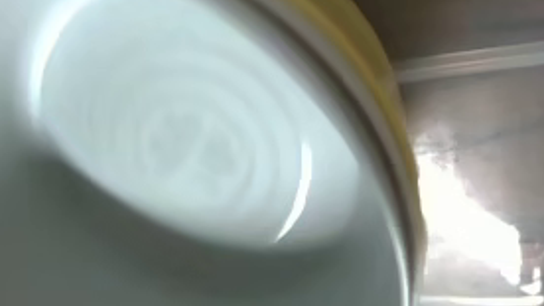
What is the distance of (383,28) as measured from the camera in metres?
0.161

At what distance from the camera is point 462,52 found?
15.8 cm

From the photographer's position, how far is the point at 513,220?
0.176m

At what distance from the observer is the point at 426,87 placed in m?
0.166

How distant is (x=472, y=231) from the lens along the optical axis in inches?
7.22

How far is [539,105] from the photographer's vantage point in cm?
15.8

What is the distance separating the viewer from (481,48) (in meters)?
0.156

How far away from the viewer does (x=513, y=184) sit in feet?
0.561

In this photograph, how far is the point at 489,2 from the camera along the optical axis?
5.89 inches
